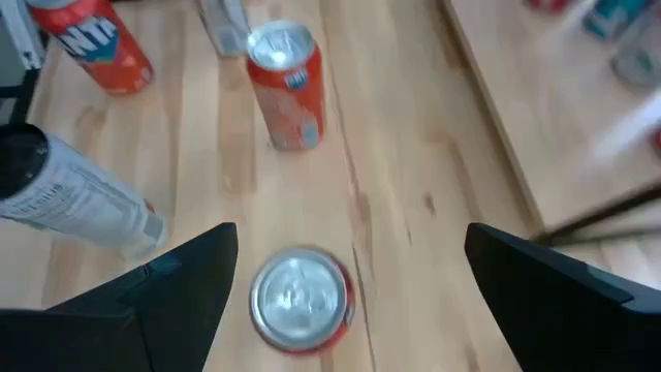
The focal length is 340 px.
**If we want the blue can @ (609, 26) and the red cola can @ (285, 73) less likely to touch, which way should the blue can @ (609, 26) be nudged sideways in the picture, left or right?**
right

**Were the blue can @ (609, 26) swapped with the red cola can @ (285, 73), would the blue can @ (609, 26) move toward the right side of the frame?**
no

